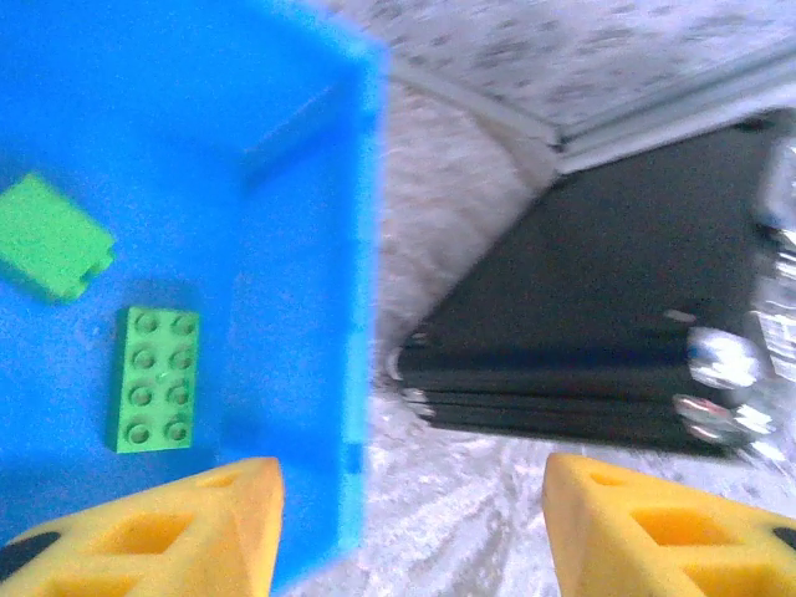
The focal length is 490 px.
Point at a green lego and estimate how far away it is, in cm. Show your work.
Location: (156, 391)
Edge pixels: (149, 450), (158, 310)
Span in pixels = sqrt((158 - 149)^2 + (450 - 310)^2) = 140 px
Real span: about 6.3 cm
Distance from the camera = focal length * real span / span in pixels = 490 * 6.3 / 140 = 22.1 cm
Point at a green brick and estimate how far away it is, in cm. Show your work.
Location: (54, 248)
Edge pixels: (14, 280), (73, 207)
Span in pixels = sqrt((73 - 14)^2 + (280 - 207)^2) = 94 px
Real span: about 3.8 cm
Distance from the camera = focal length * real span / span in pixels = 490 * 3.8 / 94 = 19.8 cm
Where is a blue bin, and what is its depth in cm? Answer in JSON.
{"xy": [212, 127], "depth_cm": 25.3}
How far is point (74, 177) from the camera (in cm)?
22.3
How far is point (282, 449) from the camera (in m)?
0.210
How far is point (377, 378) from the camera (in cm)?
33.3
